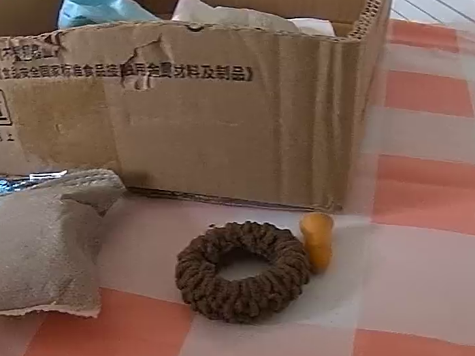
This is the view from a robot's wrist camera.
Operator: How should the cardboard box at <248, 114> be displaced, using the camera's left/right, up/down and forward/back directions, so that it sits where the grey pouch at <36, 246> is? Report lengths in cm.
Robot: 7.2 centimeters to the left; 4.9 centimeters down; 2.4 centimeters back.
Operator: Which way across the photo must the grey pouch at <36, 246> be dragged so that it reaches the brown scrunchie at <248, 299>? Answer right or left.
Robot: Right.
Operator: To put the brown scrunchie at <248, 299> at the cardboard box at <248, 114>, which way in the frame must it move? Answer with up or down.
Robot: Up.
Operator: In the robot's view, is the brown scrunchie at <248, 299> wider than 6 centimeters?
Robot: No.
